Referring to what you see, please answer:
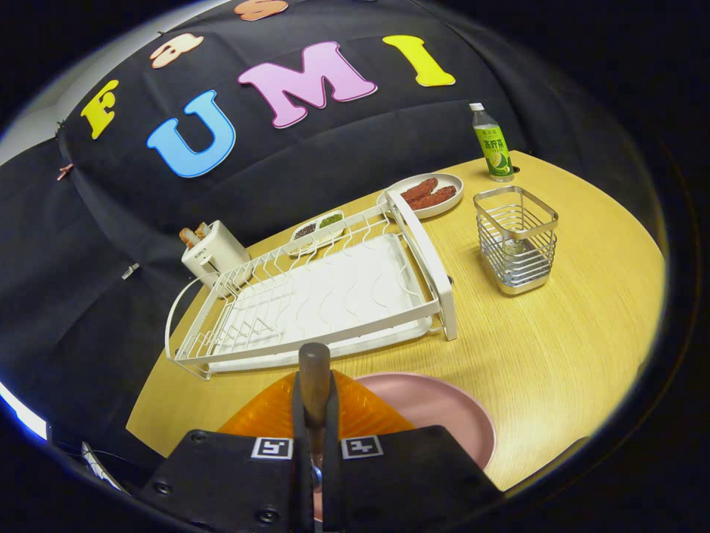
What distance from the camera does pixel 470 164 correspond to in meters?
0.603

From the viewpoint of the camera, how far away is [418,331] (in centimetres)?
25.8

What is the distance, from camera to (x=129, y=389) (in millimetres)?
512

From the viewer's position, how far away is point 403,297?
31.9cm

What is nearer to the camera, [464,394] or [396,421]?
[396,421]

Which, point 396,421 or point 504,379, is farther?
point 504,379

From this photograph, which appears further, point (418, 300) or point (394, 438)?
point (418, 300)

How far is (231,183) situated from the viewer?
66.5 centimetres

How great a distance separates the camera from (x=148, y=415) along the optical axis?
0.271 metres

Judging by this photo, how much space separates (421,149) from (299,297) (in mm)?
625

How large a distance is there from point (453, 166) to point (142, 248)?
1.222 meters

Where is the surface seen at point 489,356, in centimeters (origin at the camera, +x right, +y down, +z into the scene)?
(14.1, 10.0, 20.2)

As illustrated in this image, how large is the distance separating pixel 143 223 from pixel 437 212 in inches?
40.56

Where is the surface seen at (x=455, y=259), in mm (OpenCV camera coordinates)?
(151, -13, 342)

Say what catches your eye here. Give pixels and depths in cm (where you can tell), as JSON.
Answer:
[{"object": "spoon", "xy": [314, 385], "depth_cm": 9.9}, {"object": "table", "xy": [576, 333]}, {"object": "toaster", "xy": [214, 251], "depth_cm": 48.4}, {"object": "wire basket", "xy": [516, 240]}, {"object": "bottle", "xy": [492, 144], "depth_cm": 38.2}, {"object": "small white plate", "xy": [451, 200], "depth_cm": 42.7}]

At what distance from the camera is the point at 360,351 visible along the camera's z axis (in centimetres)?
27.1

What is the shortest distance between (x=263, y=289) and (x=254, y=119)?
572mm

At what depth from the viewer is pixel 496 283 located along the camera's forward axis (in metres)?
0.265
